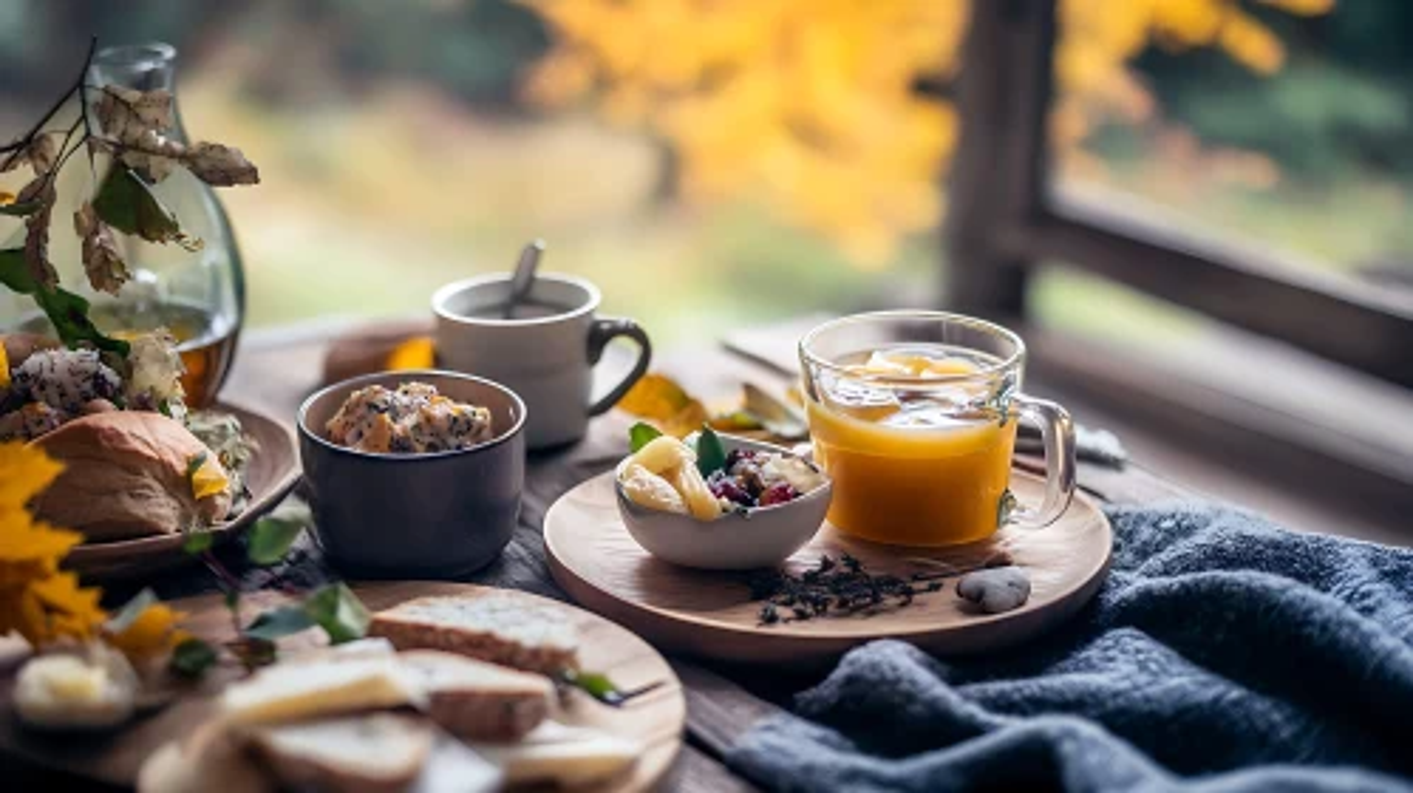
**How much is the width of the glass mug at (927, 429)?
A) 3.7 cm
B) 10.5 cm
C) 17.8 cm
D) 6.2 cm**
B

**How wide is the white ceramic mug at (536, 346) where the fingers would close on it?
A) 10.0 cm
B) 16.4 cm**
A

**Width of the dark gray bowl at (414, 488) please.
A) 6.0 cm
B) 4.2 cm
C) 12.4 cm
D) 8.6 cm**
D

**Find the depth of the dark gray bowl at (414, 488).
A) 50.6 cm
B) 101.3 cm**
B

**Estimate the camera's range to the white ceramic bowl at (731, 528).
A) 67.5 cm
B) 101.6 cm**
B

**how far between the wooden round tray at (816, 641) and the glass mug at (927, 429)
A) 11.6 cm
B) 22.8 cm**
A

**What's the straight distance from the white ceramic bowl at (731, 528) over to the dark gray bowl at (414, 488)?
A) 12.8 cm
B) 4.8 cm
C) 7.9 cm**
A

